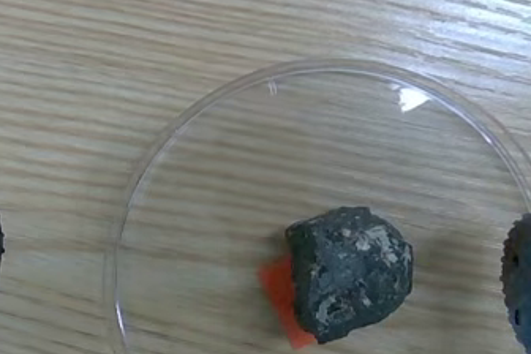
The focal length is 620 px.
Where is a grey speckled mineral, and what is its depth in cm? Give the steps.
Location: (351, 258)
Edge pixels: (294, 288), (411, 248)
Size in the image = sqrt((411 - 294)**2 + (288 - 248)**2) = 124 px
Actual size ~ 2.3 cm
Depth = focal length * actual size / size in the image = 620 * 2.3 / 124 = 11.5 cm
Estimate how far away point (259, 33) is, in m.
0.131
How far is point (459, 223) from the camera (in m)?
0.131
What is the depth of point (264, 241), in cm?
13.4
